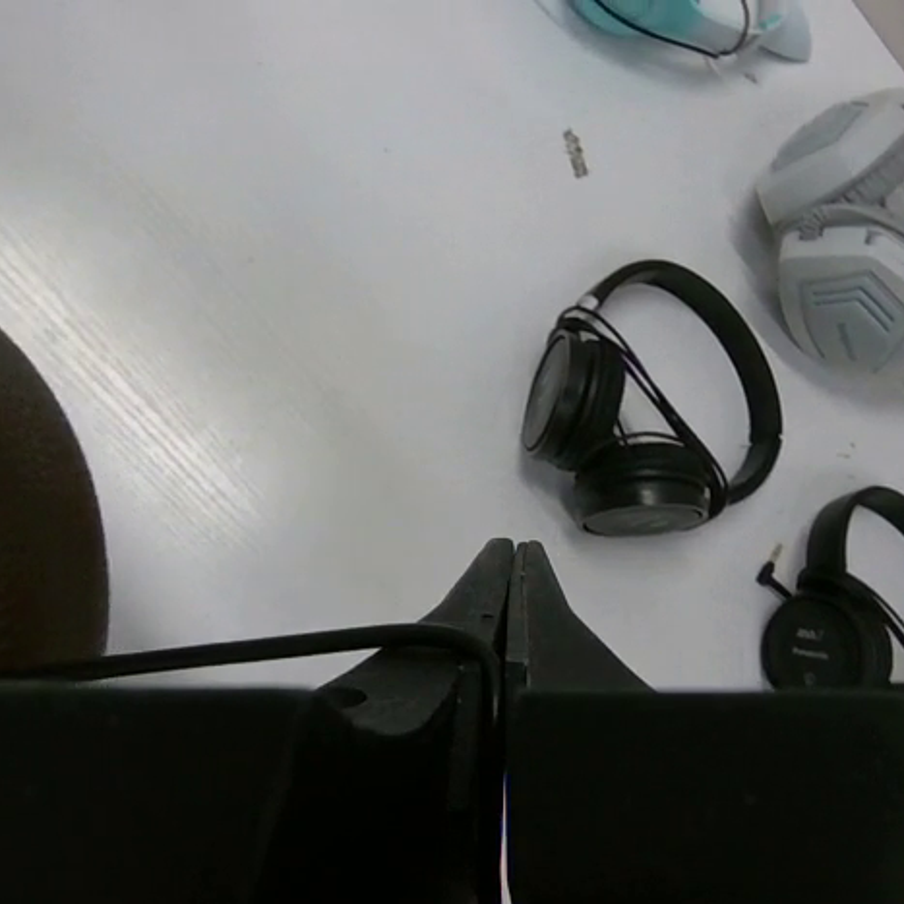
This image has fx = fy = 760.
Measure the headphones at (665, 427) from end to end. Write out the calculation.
Real size ≈ 13.1 cm
Endpoints: (576, 304), (722, 506)
Apparent size = sqrt((722 - 576)^2 + (506 - 304)^2) = 249 px
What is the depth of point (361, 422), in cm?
37.6
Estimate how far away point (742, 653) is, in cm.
43.8
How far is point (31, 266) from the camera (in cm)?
33.1
